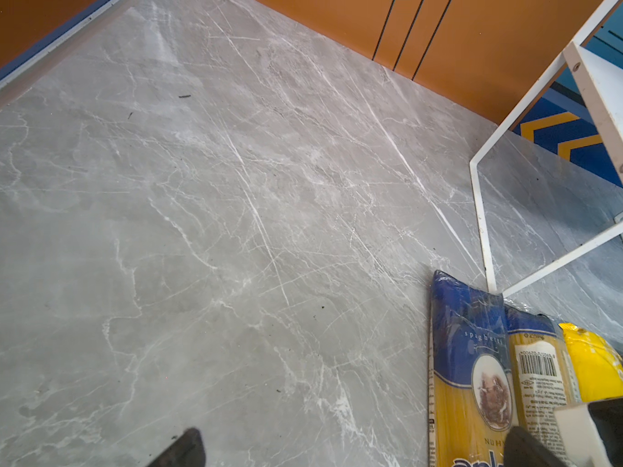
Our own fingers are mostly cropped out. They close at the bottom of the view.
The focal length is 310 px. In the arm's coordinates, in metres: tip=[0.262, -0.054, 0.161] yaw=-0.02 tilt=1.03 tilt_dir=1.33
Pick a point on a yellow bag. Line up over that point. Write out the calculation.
Yellow bag: pixel (603, 383)
Going straight down, the gripper lands at: (279, 456)
Offset right in the picture ≈ 0.307 m
Offset up in the picture ≈ 0.058 m
Picture right, in the arm's axes = (cos(yaw), sin(yaw)) = (cos(-0.02), sin(-0.02)) = (1.000, -0.020)
Picture up, in the arm's axes = (-sin(yaw), cos(yaw)) = (0.020, 1.000)
Move = offset right · picture right + offset up · picture up = 0.307 · (1.000, -0.020) + 0.058 · (0.020, 1.000) = (0.308, 0.052) m
New position = tip + move = (0.262, -0.054) + (0.308, 0.052) = (0.570, -0.002) m
Distance to move = √(0.308² + 0.052²) = 0.312 m
Already lined up (within 0.02 m)? 0.312 ≥ 0.02, so no
